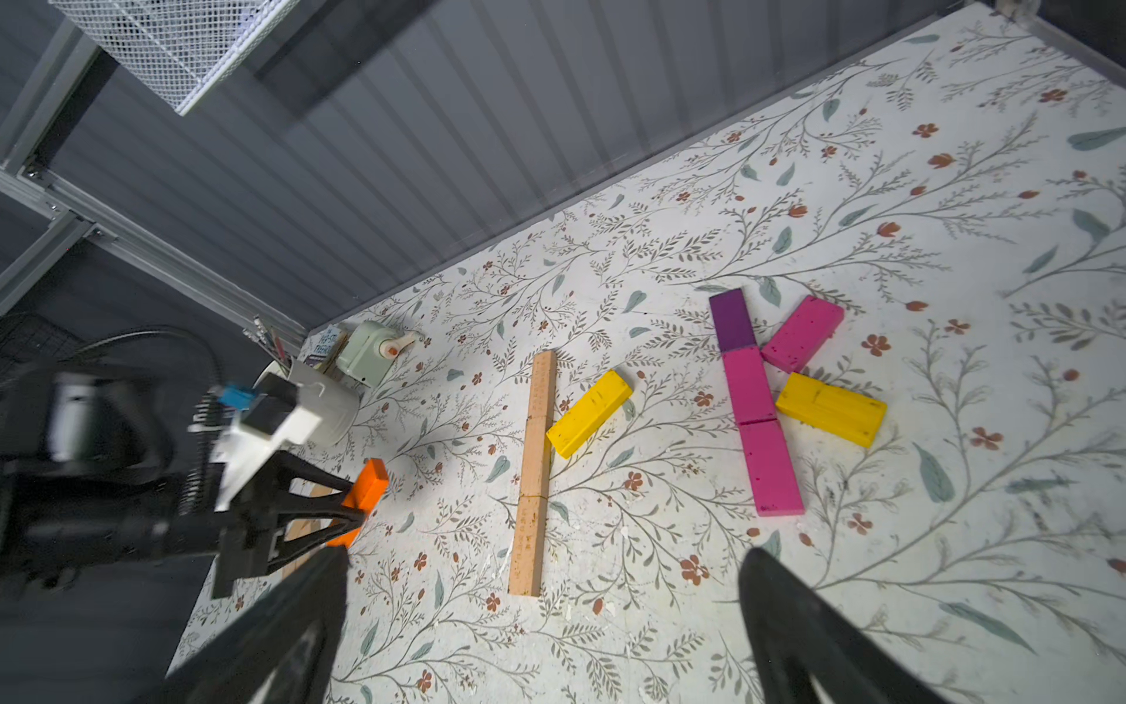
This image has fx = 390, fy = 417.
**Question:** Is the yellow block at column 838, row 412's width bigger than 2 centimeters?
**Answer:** yes

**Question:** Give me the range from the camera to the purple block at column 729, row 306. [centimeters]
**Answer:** The purple block at column 729, row 306 appears at a camera distance of 36.3 centimeters.

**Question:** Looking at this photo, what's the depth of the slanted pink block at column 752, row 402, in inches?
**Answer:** The camera sees the slanted pink block at column 752, row 402 at a depth of 12.3 inches.

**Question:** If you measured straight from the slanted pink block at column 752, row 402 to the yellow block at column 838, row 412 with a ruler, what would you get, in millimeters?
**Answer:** Measured point to point, the slanted pink block at column 752, row 402 and the yellow block at column 838, row 412 are 55 millimeters apart.

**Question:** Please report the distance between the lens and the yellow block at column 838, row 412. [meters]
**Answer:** The camera sees the yellow block at column 838, row 412 at a depth of 0.278 meters.

